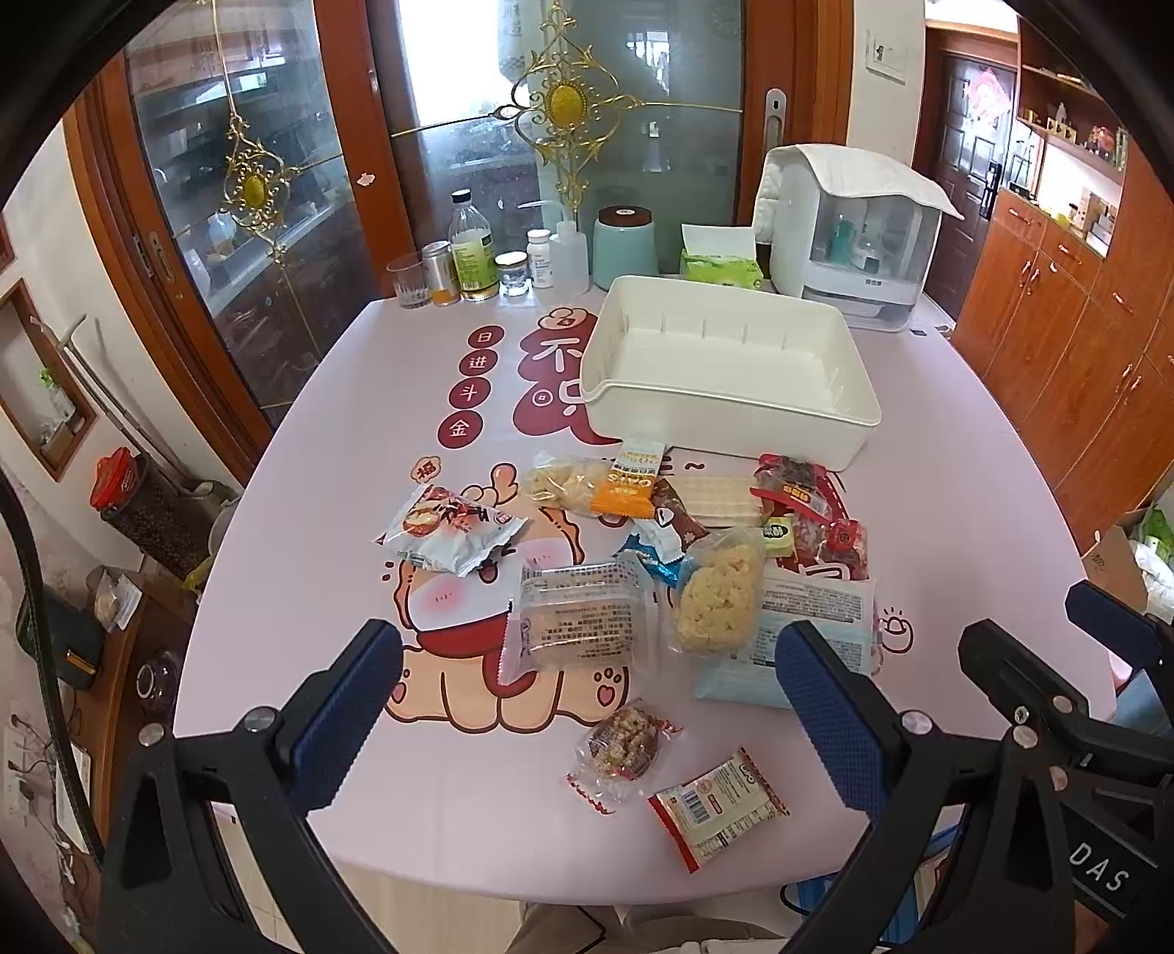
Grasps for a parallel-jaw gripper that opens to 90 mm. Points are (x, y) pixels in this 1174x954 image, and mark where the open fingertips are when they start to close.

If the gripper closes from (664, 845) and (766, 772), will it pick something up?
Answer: Yes

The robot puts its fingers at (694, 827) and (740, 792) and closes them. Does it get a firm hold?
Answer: No

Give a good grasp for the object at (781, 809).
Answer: [[661, 840], [770, 776]]

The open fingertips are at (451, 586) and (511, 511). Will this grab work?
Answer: Yes

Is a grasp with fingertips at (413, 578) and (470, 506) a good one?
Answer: Yes

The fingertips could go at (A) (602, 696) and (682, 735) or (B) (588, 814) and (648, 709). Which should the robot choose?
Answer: B

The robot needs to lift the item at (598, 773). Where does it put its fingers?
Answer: [[578, 730], [658, 779]]

